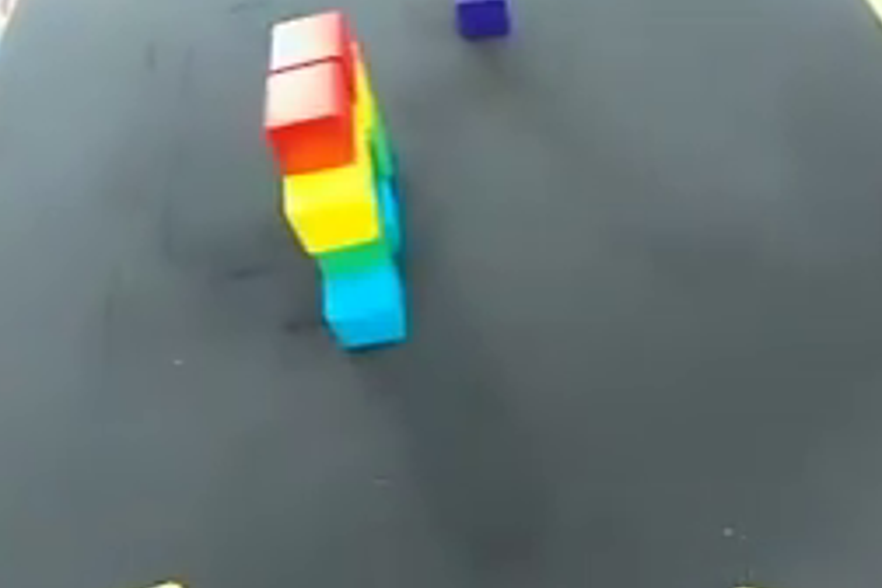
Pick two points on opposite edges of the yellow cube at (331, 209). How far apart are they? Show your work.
Physical span ≈ 3.6 cm
Endpoints: (292, 227), (375, 189)
Span in the image = √((375 − 292)² + (227 − 189)²) = 91 px
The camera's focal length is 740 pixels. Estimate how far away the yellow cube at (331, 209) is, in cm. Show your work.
Depth = focal length × physical span ÷ span in the image = 740 × 3.6 ÷ 91 = 29.3 cm
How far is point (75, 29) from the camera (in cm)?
51.6
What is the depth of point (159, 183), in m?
0.416
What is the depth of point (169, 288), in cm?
37.9
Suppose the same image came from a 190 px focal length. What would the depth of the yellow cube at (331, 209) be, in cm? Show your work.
Depth = focal length × physical span ÷ span in the image = 190 × 3.6 ÷ 91 = 7.5 cm
